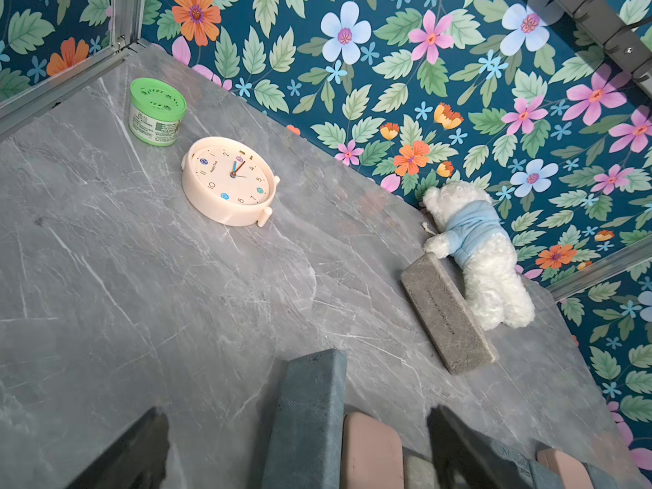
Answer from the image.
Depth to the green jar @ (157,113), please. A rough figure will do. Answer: Around 15 inches.
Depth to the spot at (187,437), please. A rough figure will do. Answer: Around 10 inches.
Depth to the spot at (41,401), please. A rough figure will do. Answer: Around 8 inches.
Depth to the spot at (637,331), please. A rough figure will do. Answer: Around 29 inches.
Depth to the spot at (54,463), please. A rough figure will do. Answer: Around 8 inches.
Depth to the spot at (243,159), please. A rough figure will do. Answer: Around 17 inches.
